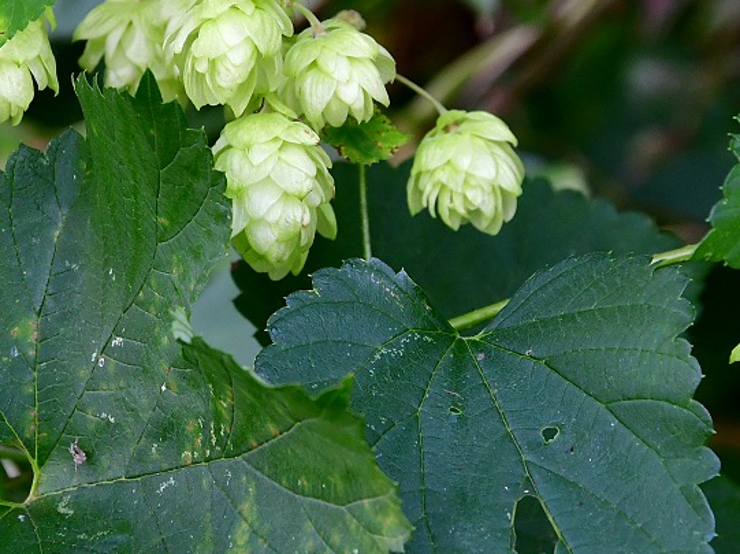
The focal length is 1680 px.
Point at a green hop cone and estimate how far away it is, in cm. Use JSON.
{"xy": [275, 190], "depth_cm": 36.2}
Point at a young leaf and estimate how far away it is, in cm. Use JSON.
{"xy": [532, 464], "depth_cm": 36.1}
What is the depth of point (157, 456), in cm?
36.3
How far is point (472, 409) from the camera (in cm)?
36.9
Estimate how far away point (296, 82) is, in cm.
37.4
